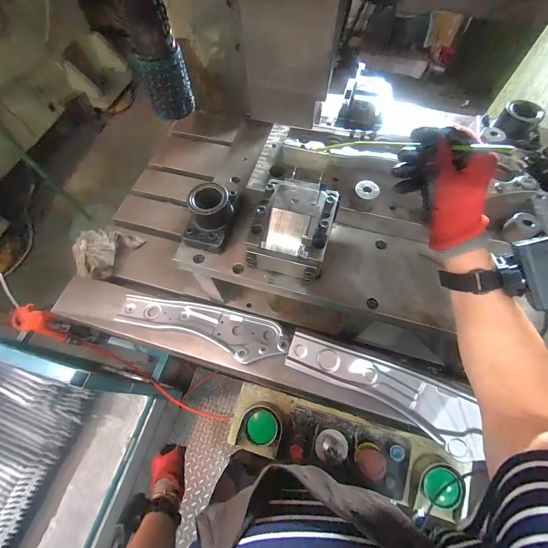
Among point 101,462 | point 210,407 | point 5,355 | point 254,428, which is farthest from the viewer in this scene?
point 210,407

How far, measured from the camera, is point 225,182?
0.577m

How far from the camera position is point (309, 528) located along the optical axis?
0.815ft

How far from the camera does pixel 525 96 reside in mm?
962

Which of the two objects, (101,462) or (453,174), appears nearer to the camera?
(453,174)

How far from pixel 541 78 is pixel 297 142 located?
98.9 centimetres

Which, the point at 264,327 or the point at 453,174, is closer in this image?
the point at 453,174

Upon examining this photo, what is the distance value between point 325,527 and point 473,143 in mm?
405

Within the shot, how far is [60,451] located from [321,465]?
886 mm

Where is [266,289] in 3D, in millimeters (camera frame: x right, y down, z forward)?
(-14, 28, 479)

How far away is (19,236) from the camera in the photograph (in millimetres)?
2135

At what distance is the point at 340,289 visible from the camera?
0.471 m

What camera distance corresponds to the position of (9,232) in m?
2.081

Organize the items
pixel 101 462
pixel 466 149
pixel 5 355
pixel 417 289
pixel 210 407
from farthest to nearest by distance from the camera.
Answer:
pixel 210 407, pixel 101 462, pixel 5 355, pixel 417 289, pixel 466 149

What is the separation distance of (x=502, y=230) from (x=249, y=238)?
0.420 m

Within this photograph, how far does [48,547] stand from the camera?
2.710 ft

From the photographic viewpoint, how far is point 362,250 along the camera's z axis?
1.652ft

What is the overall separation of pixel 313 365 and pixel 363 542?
1.088 ft

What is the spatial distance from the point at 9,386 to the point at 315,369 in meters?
0.942

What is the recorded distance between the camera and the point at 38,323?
69.5 centimetres

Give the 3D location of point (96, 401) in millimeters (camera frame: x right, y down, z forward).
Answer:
(-646, 463, 981)

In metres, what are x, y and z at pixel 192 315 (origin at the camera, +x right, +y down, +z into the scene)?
(-0.204, 0.104, 0.678)

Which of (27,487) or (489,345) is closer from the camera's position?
(489,345)
